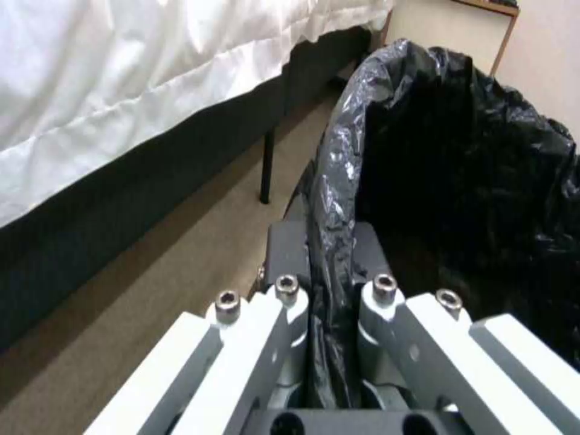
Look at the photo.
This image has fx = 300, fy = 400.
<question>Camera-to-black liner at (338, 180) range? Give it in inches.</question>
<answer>The camera is 4.4 inches from the black liner at (338, 180).</answer>
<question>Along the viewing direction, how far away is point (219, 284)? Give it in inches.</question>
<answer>Around 23.9 inches.</answer>
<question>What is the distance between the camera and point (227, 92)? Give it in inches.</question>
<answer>Close to 14.0 inches.</answer>
